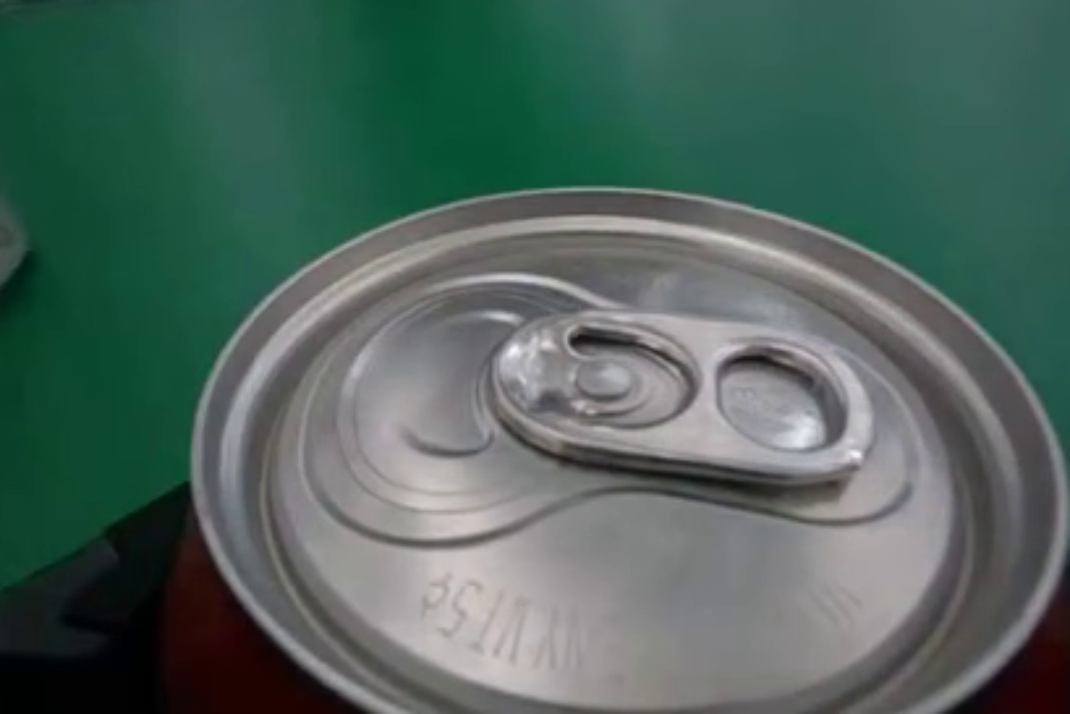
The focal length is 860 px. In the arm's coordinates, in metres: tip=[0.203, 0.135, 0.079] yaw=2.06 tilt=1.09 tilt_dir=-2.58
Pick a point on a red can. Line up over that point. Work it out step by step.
Red can: at (621, 490)
Going straight down, the gripper lands at: (553, 451)
Offset right in the image: about 0.006 m
Offset up in the image: about -0.027 m
Image right, in the arm's axes = (cos(yaw), sin(yaw)) = (cos(2.06), sin(2.06)) = (-0.470, 0.883)
Image up, in the arm's axes = (-sin(yaw), cos(yaw)) = (-0.883, -0.470)
Move = offset right * image right + offset up * image up = 0.006 * (-0.470, 0.883) + (-0.027) * (-0.883, -0.470) = (0.021, 0.018) m
Target = tip + move = (0.203, 0.135) + (0.021, 0.018) = (0.224, 0.153) m
Distance to move = sqrt(0.021^2 + 0.018^2) = 0.028 m
Lined up to begin with (within 0.02 m)? 0.028 >= 0.02, so no
